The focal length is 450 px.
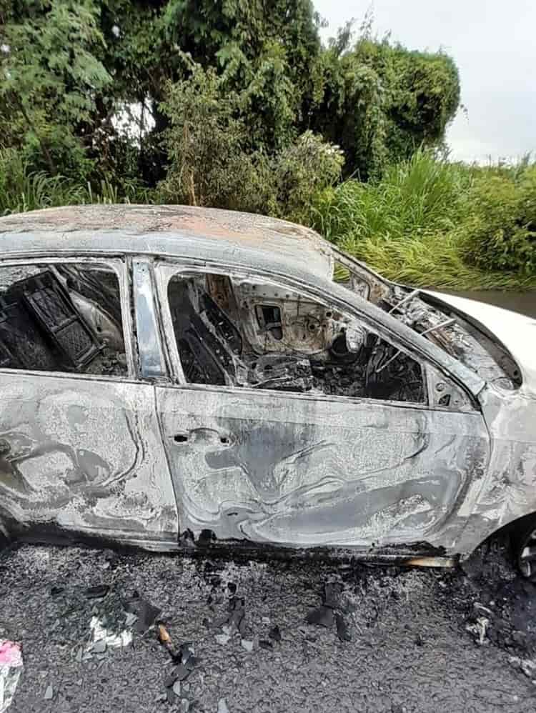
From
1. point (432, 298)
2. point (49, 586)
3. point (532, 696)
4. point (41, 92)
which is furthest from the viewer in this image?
point (41, 92)

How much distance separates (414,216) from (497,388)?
4.85m

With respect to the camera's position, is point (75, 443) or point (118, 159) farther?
point (118, 159)

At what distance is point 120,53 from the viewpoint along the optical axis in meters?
5.73

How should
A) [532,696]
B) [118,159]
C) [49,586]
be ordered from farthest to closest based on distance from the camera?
[118,159]
[49,586]
[532,696]

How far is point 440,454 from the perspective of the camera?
183 centimetres

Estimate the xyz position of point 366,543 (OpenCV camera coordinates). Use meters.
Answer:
(0.44, 0.83, 2.03)

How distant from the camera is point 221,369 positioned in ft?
8.33

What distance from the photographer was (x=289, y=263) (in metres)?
1.87

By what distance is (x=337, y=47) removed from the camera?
6.43 metres

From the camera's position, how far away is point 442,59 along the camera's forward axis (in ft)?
26.9

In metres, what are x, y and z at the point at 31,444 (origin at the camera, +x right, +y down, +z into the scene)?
(-0.98, 0.36, 1.89)

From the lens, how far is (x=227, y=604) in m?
2.11

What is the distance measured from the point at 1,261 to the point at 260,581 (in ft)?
6.13

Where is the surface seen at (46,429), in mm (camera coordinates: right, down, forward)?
(-909, 301, 1867)

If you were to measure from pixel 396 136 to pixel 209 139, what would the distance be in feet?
16.5

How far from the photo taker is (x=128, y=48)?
224 inches

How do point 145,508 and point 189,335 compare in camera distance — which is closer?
point 145,508

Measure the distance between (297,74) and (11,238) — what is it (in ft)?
18.5

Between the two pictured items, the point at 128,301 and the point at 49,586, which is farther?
the point at 49,586

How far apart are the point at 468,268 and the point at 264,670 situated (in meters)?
4.81

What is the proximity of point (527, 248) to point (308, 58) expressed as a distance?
3.81 meters

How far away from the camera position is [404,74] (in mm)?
8125
